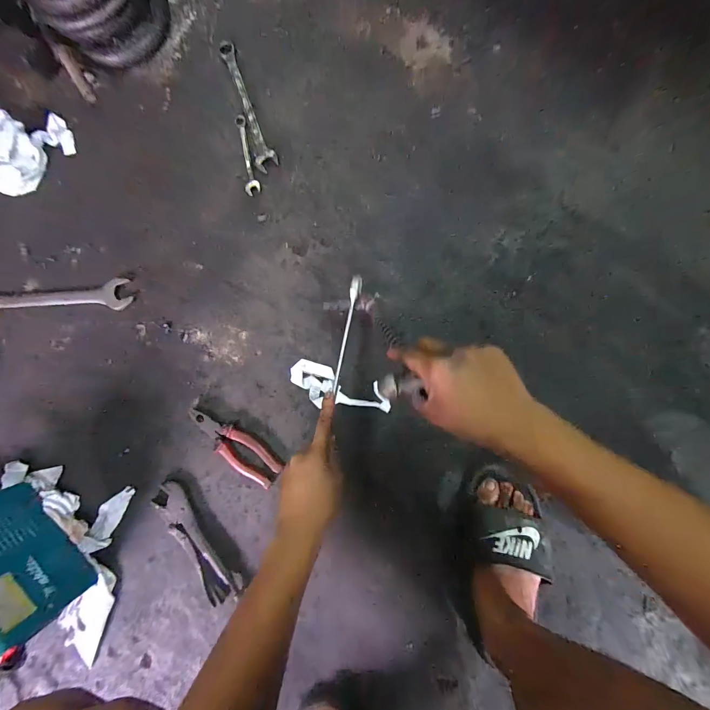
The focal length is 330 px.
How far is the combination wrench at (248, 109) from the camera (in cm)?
67.5
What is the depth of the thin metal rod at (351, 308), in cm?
50.5
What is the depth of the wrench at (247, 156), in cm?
66.6
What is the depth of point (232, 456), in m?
0.58
